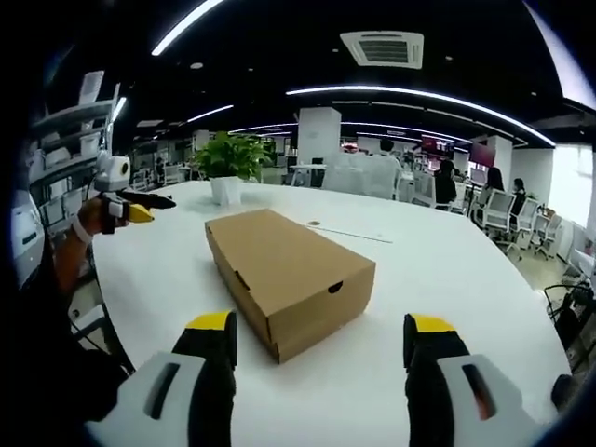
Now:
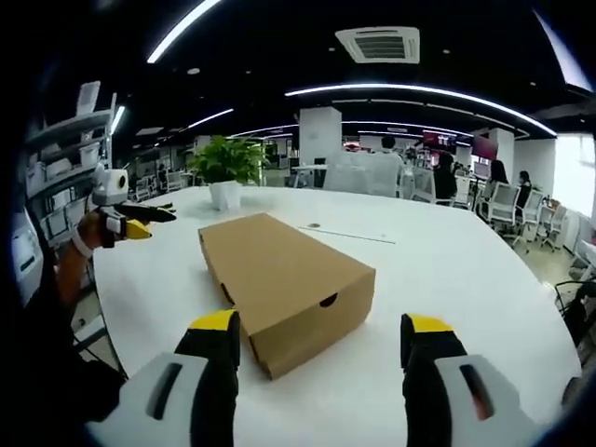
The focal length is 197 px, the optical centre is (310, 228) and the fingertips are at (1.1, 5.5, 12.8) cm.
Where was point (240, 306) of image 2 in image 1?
[254, 291]
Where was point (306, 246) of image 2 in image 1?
[310, 240]
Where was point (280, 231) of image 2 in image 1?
[284, 226]
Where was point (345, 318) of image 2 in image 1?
[346, 307]
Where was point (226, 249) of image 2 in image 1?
[235, 240]
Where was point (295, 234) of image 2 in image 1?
[299, 229]
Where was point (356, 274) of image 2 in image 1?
[358, 266]
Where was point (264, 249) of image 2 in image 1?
[272, 241]
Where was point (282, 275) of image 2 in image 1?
[291, 264]
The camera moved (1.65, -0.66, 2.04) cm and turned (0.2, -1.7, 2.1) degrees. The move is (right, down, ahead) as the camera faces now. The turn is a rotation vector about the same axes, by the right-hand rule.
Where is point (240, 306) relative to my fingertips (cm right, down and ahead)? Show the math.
In image 1: (254, 291)
Lens distortion: too large to triangulate
Depth by eye: about 16.0 cm
Right of the camera: about -6.3 cm
Down from the camera: about 7.1 cm
From the fingertips = (right, down, depth) - fingertips = (-6.3, 7.1, 16.0) - (1.1, 5.5, 12.8) = (-7.4, 1.6, 3.2) cm
Would closing now pinch that exact spot? no
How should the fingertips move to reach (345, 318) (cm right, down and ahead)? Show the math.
In image 1: (346, 307)
Lens distortion: too large to triangulate
Depth by eye: about 20.9 cm
Right of the camera: about 4.1 cm
Down from the camera: about 10.4 cm
From the fingertips = (right, down, depth) - fingertips = (4.1, 10.4, 20.9) - (1.1, 5.5, 12.8) = (3.0, 4.9, 8.1) cm
Would closing now pinch that exact spot? no
